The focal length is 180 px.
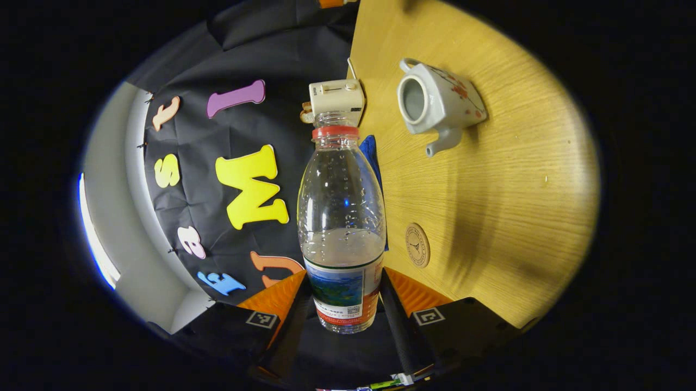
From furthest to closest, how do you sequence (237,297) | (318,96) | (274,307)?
(237,297)
(318,96)
(274,307)

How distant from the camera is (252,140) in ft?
1.821

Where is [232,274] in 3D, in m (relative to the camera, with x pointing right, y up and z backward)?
(-0.607, -0.454, -0.695)

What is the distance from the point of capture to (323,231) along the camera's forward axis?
96 mm

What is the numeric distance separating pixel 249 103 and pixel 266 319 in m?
0.770

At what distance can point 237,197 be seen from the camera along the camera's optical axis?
605 mm

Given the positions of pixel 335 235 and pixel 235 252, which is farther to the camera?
pixel 235 252

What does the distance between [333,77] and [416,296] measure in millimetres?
805

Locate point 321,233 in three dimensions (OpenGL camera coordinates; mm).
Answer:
(-15, -22, -96)

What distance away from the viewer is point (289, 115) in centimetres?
55.4

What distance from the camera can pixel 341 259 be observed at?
9.5 centimetres

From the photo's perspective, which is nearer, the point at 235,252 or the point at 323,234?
the point at 323,234

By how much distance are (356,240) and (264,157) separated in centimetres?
60.4

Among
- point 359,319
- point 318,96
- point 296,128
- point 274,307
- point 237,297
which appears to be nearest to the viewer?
point 274,307

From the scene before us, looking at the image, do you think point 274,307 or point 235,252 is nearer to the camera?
point 274,307

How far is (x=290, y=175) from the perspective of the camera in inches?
23.45

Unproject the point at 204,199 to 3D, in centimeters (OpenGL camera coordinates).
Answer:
(-65.7, 0.2, -60.0)

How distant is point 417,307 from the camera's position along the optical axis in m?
0.074

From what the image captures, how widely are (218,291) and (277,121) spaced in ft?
3.780

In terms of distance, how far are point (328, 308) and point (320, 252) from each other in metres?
0.058

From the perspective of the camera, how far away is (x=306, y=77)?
53.6cm

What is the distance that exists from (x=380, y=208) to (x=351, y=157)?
40 millimetres

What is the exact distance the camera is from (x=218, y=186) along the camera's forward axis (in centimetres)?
59.1
